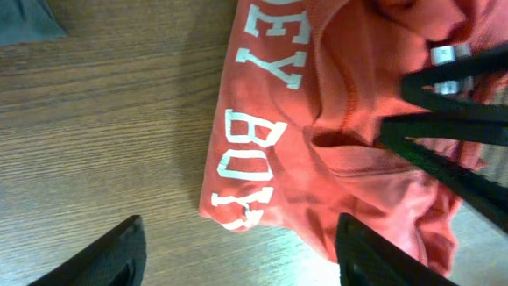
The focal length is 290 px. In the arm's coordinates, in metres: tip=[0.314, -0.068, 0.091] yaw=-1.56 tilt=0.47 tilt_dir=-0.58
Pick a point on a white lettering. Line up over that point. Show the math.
White lettering: at (233, 153)
Where the gripper would land: (203, 172)
Error right in the image ~ 0.014 m
Error up in the image ~ 0.014 m
Image right, in the arm's axes = (cos(yaw), sin(yaw)) = (cos(-1.56), sin(-1.56)) = (0.011, -1.000)
Image up, in the arm's axes = (-sin(yaw), cos(yaw)) = (1.000, 0.011)
Move = error right * image right + error up * image up = 0.014 * (0.011, -1.000) + 0.014 * (1.000, 0.011) = (0.014, -0.014) m
Goal = tip + move = (0.314, -0.068) + (0.014, -0.014) = (0.328, -0.082) m
Length of the move = sqrt(0.014**2 + (-0.014)**2) = 0.01980 m
Lined up already (within 0.02 m)? 0.01980 < 0.02, so yes
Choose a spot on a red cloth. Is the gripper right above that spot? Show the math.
Red cloth: at (299, 168)
Where the gripper would land: (203, 172)
Error right in the image ~ 0.056 m
Error up in the image ~ 0.002 m
Image right, in the arm's axes = (cos(yaw), sin(yaw)) = (cos(-1.56), sin(-1.56)) = (0.011, -1.000)
Image up, in the arm's axes = (-sin(yaw), cos(yaw)) = (1.000, 0.011)
Move = error right * image right + error up * image up = 0.056 * (0.011, -1.000) + 0.002 * (1.000, 0.011) = (0.003, -0.056) m
Goal = tip + move = (0.314, -0.068) + (0.003, -0.056) = (0.317, -0.124) m
Length of the move = sqrt(0.003**2 + (-0.056)**2) = 0.056 m
Lined up (within 0.02 m)? 0.056 >= 0.02, so no
